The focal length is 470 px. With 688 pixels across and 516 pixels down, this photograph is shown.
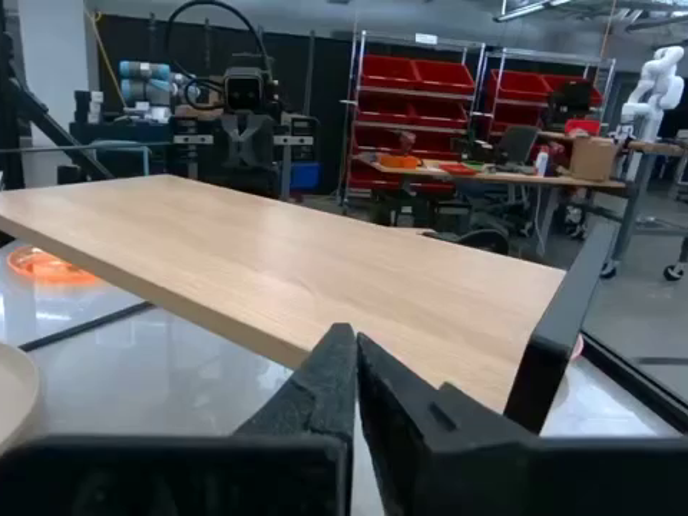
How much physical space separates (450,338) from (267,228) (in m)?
0.16

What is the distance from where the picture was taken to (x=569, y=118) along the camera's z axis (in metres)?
3.81

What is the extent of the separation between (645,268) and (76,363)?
3.90m

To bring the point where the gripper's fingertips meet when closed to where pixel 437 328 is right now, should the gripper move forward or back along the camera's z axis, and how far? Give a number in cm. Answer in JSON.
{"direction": "forward", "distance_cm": 9.3}

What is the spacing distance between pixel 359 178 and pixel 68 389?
3499 millimetres

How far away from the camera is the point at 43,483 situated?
0.112ft

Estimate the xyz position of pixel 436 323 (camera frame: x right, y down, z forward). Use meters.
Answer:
(0.040, 0.029, 0.207)

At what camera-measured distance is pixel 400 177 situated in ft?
10.26

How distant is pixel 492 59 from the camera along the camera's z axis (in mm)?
3877

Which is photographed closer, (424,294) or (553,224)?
(424,294)

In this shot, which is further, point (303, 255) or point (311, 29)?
point (311, 29)

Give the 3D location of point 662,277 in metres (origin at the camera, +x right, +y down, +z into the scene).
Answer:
(2.173, 0.134, 3.360)

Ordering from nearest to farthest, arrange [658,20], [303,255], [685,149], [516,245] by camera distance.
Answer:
[303,255]
[685,149]
[516,245]
[658,20]

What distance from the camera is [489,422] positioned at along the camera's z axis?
0.06 metres

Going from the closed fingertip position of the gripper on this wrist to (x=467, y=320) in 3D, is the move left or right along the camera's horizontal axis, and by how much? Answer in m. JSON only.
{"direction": "right", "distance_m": 0.055}

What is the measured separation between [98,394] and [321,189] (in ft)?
12.83

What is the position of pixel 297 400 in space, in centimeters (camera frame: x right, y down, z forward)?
(-0.7, 2.1, 6.8)

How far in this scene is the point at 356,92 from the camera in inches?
144.26

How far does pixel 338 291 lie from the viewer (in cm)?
22.8

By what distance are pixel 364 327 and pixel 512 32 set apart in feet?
14.92

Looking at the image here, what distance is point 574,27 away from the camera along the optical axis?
4.14 m

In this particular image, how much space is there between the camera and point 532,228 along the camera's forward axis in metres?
3.67

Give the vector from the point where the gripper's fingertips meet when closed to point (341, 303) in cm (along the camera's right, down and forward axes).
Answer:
(-0.2, 0.2, 10.6)

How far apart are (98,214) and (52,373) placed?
157mm

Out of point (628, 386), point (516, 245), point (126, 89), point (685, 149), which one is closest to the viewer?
point (628, 386)

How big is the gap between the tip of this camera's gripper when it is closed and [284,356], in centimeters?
7.6

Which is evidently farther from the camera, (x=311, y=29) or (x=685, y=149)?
(x=311, y=29)
